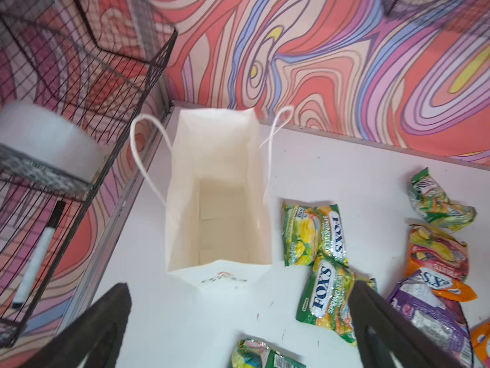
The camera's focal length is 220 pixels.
What is the up/down distance the TCP must travel in the tool frame to align with the white roll located at [44, 137]? (in millimetres) A rough figure will do.
Up: 23mm
To get my fingers lined up with the white roll located at [44, 137], which way and how far do I move sideways? (in millimetres) A rough figure will do.
Left: 174mm
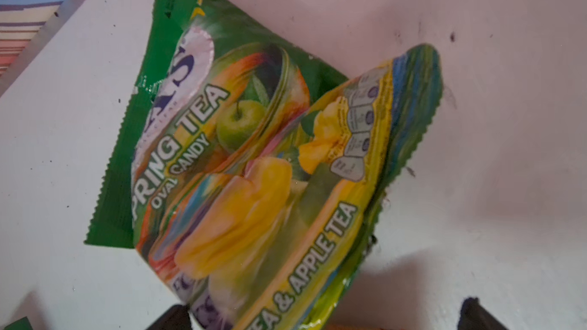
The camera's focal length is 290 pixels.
What is the up/down distance the TCP must travel in the tool frame to align with the green packet located at [245, 166]? (in millimetres) A rough figure will do.
Up: 33mm
To get my fingers lined up with the green packet located at [245, 166], which way and how far do I move sideways? (in millimetres) A rough figure will do.
Left: 28mm
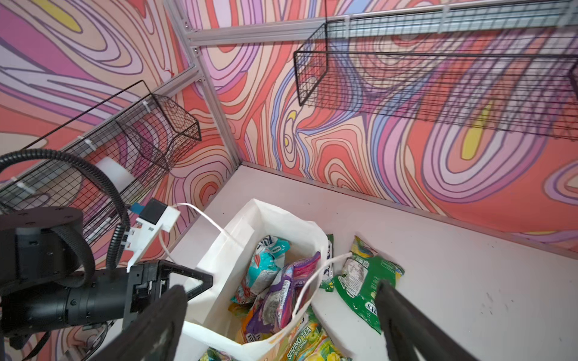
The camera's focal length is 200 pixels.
What is the up/down distance the TCP must travel in the tool frame to align with the purple packet located at [281, 300]? (in millimetres) A rough figure will do.
Down: 184mm
To get my fingers lined up with the teal packet located at [266, 265], which way and how far do I move sideways? (in millimetres) A rough figure will do.
Left: 18mm
